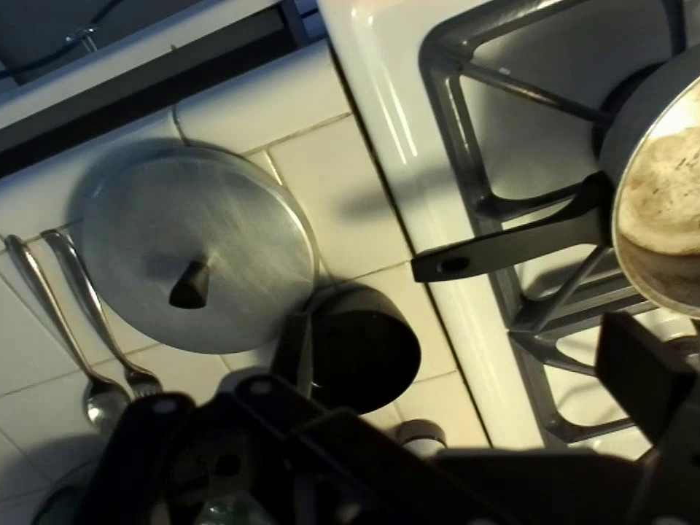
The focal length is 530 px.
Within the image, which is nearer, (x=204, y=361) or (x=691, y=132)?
(x=691, y=132)

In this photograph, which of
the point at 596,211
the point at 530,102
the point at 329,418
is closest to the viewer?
the point at 329,418

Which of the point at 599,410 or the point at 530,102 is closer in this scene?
the point at 530,102

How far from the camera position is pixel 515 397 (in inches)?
18.02

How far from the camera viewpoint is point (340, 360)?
0.385 metres

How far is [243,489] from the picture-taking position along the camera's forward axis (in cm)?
11.6

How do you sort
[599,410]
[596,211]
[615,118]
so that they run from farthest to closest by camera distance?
1. [599,410]
2. [615,118]
3. [596,211]

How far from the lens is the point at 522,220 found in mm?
361

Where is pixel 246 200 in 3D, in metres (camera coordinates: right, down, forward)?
(-0.063, -0.038, 0.330)

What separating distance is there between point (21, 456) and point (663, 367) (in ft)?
1.784

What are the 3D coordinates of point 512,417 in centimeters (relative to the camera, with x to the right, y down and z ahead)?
(14.4, 13.7, 47.0)

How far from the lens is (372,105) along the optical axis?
327mm

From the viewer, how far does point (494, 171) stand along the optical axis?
35.5cm

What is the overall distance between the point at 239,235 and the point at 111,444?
0.250 meters

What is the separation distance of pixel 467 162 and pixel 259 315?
0.572 ft

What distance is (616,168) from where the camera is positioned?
0.917ft

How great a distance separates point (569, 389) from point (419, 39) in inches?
12.71

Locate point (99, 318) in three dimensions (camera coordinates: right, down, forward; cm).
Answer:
(-18.8, 4.2, 40.5)

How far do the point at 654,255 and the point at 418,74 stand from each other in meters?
0.191

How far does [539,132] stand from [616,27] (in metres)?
0.071

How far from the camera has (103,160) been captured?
1.145ft

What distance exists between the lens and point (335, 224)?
0.367m

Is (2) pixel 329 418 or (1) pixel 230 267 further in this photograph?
(1) pixel 230 267
